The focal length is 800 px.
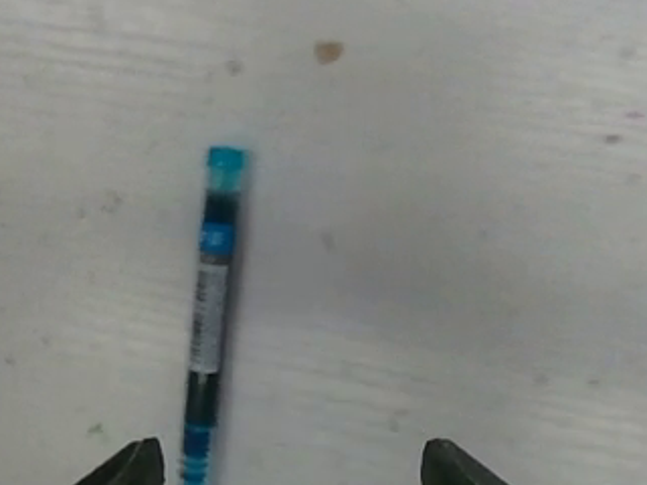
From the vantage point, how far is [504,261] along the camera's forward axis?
0.201 metres

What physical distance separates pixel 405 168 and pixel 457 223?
0.062 feet

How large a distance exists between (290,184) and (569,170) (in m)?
0.068

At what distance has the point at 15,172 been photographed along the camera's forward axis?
214mm

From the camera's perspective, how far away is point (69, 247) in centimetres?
21.6

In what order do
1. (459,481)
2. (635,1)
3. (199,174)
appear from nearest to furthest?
(459,481)
(635,1)
(199,174)

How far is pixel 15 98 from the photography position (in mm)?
210

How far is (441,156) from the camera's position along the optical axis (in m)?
0.199

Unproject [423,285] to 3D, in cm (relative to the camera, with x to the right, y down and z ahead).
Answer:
(2.6, 1.1, 20.5)

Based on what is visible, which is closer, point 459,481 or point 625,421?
point 459,481

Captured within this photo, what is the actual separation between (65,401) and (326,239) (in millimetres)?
91

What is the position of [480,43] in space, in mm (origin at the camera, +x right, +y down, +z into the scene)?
(37, -47, 192)

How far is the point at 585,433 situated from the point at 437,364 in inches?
1.68

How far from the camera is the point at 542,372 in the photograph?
0.205 m

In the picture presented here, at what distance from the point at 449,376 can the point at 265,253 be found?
0.058 m

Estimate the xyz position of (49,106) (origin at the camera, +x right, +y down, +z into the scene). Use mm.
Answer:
(-72, -36, 209)

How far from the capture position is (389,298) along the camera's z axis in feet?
0.679

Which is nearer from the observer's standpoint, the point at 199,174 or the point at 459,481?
the point at 459,481

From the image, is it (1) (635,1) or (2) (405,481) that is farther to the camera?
(2) (405,481)

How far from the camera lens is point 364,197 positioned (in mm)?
203

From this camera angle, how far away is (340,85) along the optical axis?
0.198 meters

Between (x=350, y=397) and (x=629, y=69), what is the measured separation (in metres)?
0.106

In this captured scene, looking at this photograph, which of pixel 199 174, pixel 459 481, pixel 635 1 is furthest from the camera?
pixel 199 174
